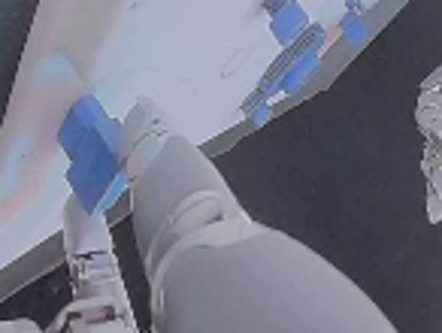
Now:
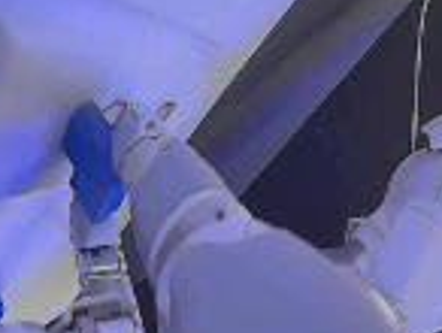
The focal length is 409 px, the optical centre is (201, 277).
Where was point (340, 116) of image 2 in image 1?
out of view
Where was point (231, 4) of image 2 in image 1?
out of view
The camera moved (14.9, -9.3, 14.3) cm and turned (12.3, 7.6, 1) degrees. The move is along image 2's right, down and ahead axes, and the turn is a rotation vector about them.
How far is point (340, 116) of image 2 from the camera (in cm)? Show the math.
Match in image 1: out of view, so can't triangulate
Depth by eye ~ 59.4 cm
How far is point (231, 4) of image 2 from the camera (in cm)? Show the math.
Match in image 1: out of view, so can't triangulate
Depth by eye ~ 15.4 cm
